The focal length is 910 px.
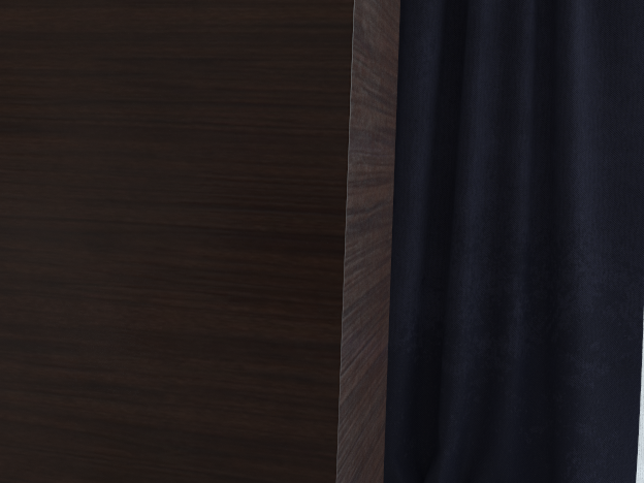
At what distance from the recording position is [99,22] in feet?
4.10

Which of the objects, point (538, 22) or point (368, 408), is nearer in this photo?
point (368, 408)

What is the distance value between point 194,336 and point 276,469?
0.20m

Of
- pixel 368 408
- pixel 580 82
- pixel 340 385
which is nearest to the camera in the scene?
pixel 340 385

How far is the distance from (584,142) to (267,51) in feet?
5.59

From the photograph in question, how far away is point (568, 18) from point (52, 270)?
1.87 meters

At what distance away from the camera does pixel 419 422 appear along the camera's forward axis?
2916mm

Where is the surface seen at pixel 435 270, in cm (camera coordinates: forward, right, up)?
(287, 35, -9)

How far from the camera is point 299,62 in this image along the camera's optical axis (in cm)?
119

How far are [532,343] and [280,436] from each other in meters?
1.73

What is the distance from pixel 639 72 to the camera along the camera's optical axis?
2.65m

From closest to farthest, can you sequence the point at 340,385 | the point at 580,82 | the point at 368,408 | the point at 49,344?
the point at 340,385
the point at 49,344
the point at 368,408
the point at 580,82

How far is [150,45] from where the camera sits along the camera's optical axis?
124cm

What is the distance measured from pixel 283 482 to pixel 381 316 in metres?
0.40

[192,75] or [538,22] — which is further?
[538,22]

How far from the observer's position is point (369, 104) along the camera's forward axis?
1.34 m

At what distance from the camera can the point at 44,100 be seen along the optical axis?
1.28 m

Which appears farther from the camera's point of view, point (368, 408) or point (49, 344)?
point (368, 408)

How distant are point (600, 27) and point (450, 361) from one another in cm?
108

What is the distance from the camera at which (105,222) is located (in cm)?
127

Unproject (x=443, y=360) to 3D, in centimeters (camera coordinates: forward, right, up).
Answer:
(281, 36, -35)

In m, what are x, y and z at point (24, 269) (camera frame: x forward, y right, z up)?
(1.30, -0.43, -0.04)

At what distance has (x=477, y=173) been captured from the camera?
8.97 feet
